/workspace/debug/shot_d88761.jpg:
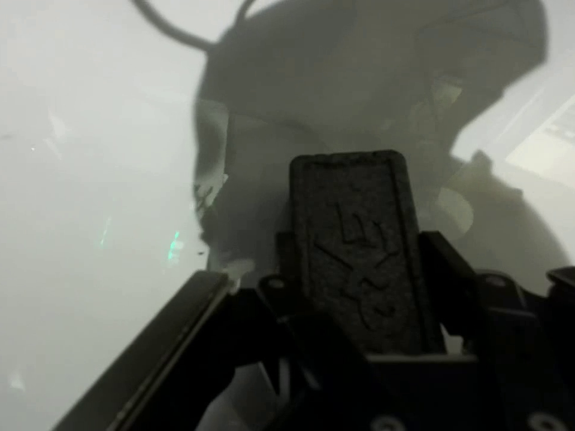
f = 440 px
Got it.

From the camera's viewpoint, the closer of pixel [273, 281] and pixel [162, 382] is pixel [162, 382].
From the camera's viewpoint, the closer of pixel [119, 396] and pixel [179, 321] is pixel [119, 396].
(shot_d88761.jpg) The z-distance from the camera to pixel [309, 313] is 102 millimetres.
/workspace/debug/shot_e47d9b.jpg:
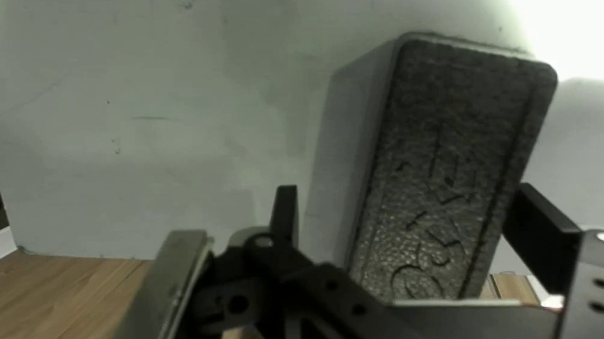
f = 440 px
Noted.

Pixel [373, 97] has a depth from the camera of 172 millimetres.
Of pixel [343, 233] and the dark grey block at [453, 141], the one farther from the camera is pixel [343, 233].
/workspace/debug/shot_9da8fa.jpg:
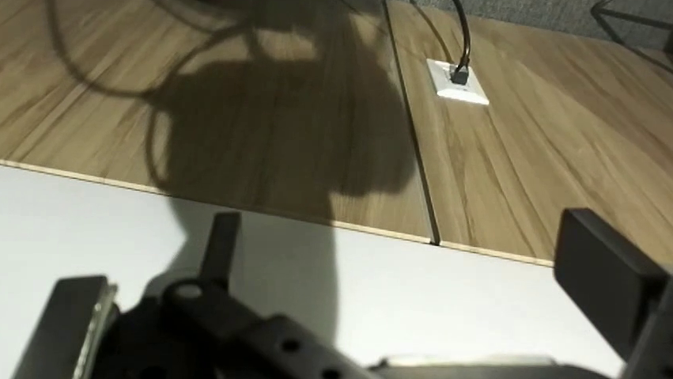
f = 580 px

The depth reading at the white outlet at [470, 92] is 943 millimetres.
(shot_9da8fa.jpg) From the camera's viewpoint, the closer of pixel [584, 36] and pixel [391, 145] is pixel [391, 145].
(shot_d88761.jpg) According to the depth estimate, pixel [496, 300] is 115 millimetres from the camera.
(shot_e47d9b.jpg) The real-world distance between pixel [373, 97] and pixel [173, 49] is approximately 85 millimetres.
